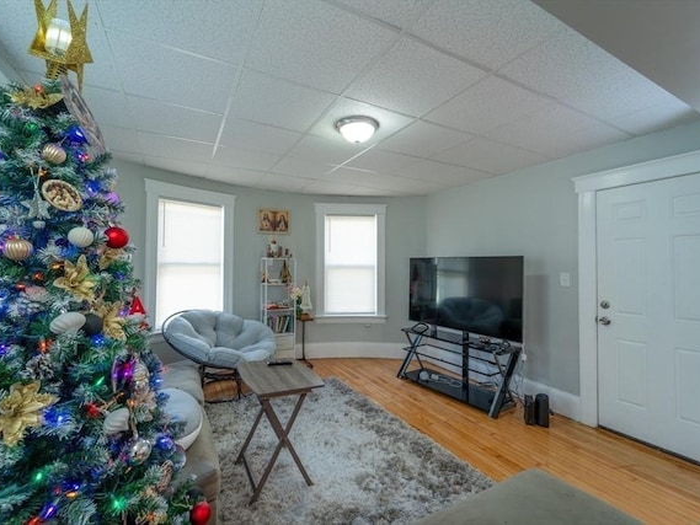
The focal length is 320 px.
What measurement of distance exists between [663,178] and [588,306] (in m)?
1.13

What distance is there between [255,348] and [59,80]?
3014mm

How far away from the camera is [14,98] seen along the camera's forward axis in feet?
2.76

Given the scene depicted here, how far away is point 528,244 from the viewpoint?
3.41m

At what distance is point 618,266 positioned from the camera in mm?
2736

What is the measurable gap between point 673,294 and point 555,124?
5.04 ft

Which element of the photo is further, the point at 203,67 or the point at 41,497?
the point at 203,67

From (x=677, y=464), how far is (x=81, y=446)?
3.47 m

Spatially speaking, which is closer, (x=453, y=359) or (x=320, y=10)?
(x=320, y=10)

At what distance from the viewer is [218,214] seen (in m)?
4.13

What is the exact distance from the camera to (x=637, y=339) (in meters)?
2.63

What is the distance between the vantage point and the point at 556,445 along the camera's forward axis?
2.52m

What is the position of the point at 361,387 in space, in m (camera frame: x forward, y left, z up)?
(3.57, -0.12, -1.40)

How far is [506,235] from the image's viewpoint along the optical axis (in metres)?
3.62

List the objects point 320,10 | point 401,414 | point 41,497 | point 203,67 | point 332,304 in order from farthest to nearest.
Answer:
point 332,304 → point 401,414 → point 203,67 → point 320,10 → point 41,497

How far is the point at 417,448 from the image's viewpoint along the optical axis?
2368 mm

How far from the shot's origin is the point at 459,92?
6.44 feet

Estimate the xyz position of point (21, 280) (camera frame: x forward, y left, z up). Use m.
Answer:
(0.78, 0.83, -0.05)

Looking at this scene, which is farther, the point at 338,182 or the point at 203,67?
the point at 338,182

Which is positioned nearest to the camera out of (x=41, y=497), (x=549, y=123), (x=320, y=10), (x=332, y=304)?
(x=41, y=497)

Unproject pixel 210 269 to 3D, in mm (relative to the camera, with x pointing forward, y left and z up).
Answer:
(4054, 1786, -94)

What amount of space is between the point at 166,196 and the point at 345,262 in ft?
8.10

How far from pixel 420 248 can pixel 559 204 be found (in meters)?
2.00
